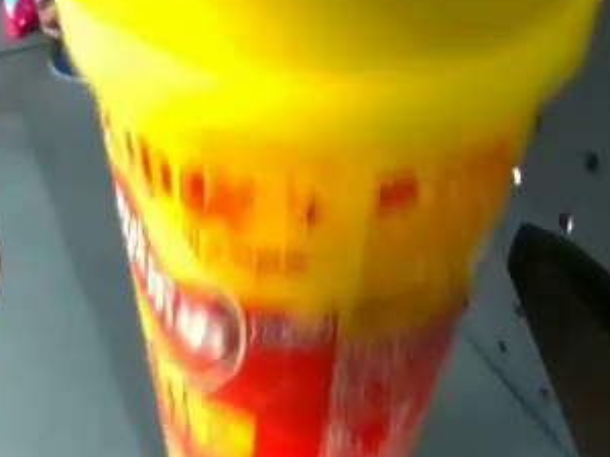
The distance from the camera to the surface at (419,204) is 3.3 inches.
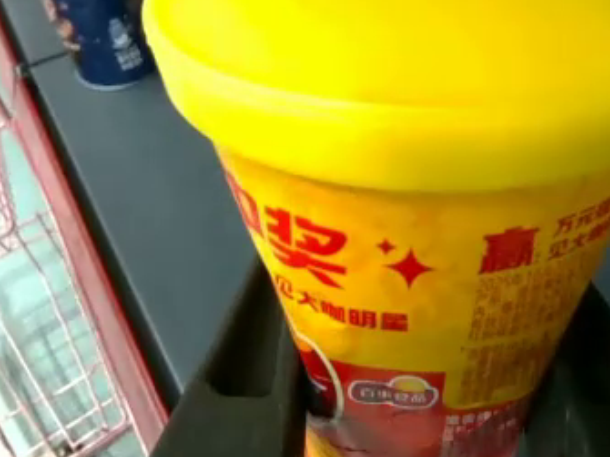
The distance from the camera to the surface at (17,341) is 57.5 inches.
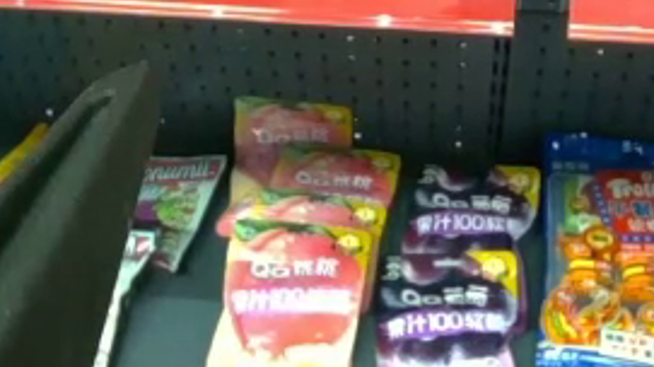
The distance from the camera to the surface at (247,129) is 30.2 inches.
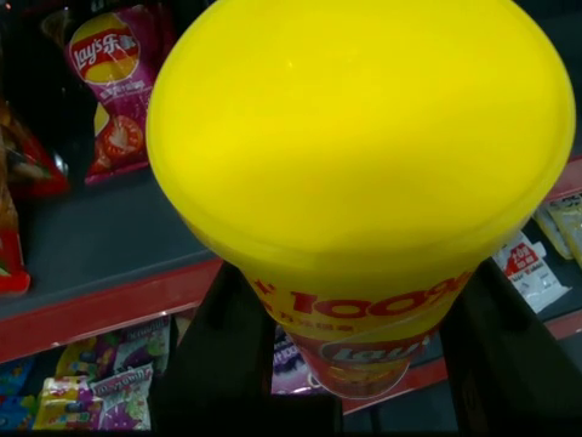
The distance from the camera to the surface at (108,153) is 18.3 inches.
